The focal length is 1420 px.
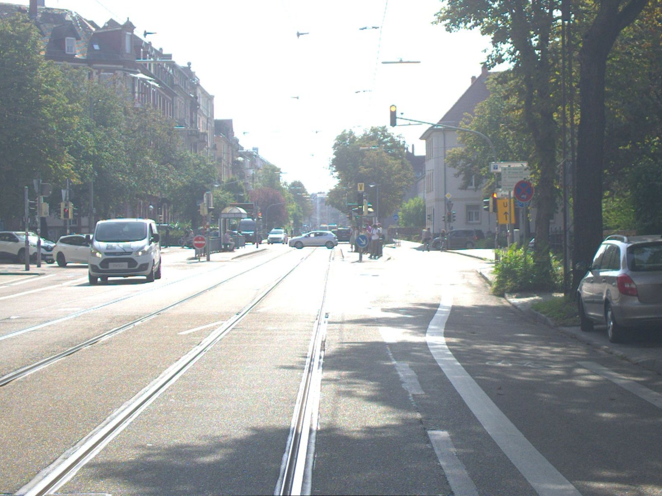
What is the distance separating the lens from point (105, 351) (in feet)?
58.5

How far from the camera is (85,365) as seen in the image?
15.9 metres

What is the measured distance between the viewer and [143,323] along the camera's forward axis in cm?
2335

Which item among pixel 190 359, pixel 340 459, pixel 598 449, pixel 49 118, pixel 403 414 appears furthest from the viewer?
pixel 49 118

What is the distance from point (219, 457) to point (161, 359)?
23.3 feet

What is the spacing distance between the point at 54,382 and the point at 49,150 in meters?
65.2

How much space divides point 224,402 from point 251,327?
30.8 feet

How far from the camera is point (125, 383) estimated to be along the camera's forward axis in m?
14.0

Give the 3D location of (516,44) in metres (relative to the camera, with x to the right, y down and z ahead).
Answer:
(4.44, -4.82, 33.86)

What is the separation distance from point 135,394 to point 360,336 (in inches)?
298

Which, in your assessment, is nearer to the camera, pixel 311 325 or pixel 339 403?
pixel 339 403

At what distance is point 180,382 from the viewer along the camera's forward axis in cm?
1380

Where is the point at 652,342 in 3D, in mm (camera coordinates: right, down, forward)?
(4650, 1363, 20503)

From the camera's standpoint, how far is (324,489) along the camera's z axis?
8403 mm

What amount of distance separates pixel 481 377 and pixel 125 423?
15.9 ft

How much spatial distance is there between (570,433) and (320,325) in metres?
11.5

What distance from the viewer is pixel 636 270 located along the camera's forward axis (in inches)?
771

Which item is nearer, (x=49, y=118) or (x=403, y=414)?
(x=403, y=414)

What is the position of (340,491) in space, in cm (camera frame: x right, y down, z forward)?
(6, 141, 830)

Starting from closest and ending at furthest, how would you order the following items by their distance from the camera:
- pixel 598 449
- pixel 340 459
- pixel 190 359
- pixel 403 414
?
pixel 340 459 < pixel 598 449 < pixel 403 414 < pixel 190 359

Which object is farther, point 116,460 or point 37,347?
point 37,347

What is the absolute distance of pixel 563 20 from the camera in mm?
32252

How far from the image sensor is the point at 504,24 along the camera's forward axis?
126 feet
